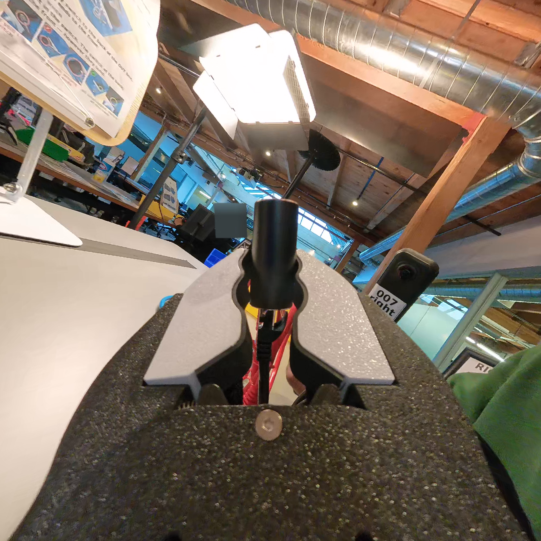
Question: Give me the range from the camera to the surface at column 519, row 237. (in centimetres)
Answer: approximately 268.5cm

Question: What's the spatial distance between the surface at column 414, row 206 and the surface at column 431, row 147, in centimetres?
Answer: approximately 239.7cm

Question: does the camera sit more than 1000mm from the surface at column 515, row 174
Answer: yes

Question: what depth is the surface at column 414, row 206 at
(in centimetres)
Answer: approximately 411.3cm

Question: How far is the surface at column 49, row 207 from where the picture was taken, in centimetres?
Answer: approximately 40.3cm

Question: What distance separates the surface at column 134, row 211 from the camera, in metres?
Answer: approximately 1.954m

